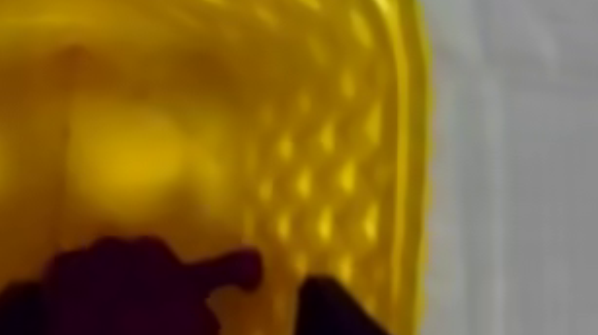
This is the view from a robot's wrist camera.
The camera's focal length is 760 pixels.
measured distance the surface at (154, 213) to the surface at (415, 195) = 106 millimetres
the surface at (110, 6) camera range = 272 millimetres
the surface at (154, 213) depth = 279 millimetres
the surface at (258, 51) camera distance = 270 millimetres
